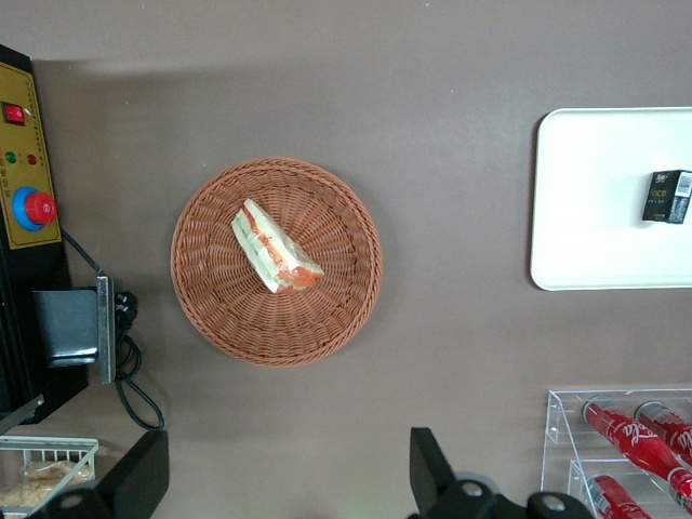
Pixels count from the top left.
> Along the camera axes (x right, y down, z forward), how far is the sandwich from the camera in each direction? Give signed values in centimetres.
(-9.1, -2.0, 52.8)
